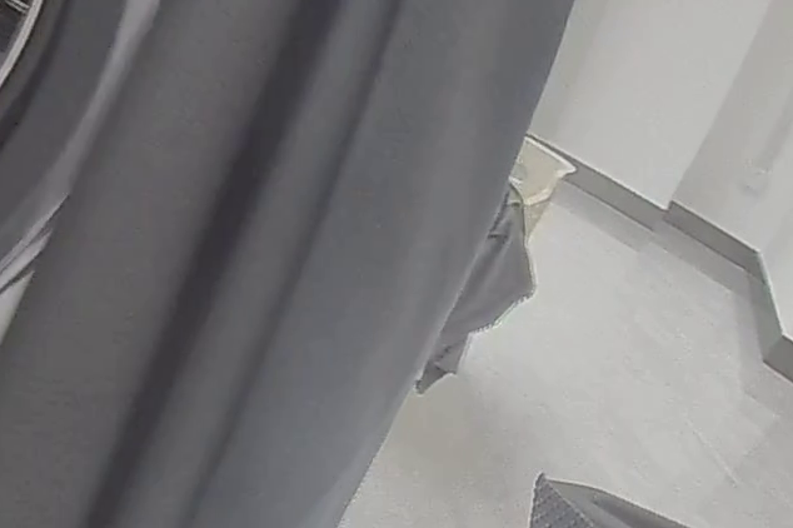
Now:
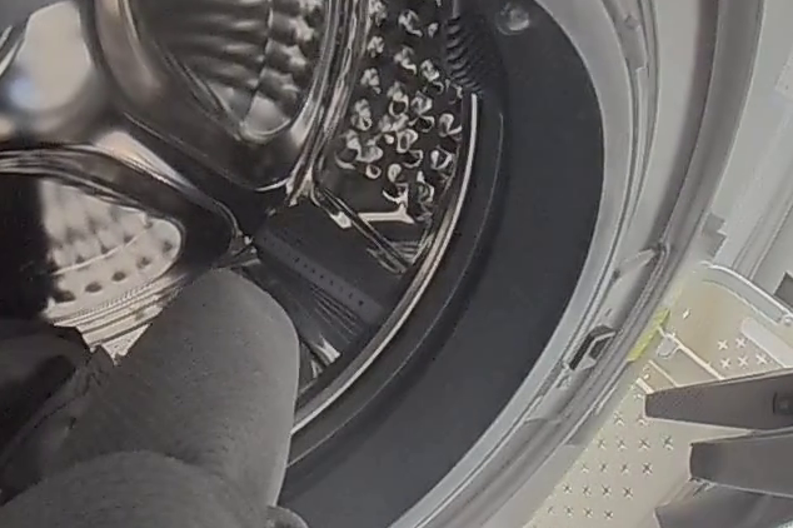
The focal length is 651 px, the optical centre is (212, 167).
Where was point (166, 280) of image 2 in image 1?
out of view
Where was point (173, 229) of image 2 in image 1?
out of view
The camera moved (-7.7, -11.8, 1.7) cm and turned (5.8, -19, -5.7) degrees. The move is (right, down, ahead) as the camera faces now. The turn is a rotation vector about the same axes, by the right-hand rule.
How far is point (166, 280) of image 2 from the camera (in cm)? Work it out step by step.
Match in image 1: out of view, so can't triangulate
Depth: about 54.5 cm
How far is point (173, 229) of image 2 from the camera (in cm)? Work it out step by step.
Match in image 1: out of view, so can't triangulate
Depth: about 52.4 cm
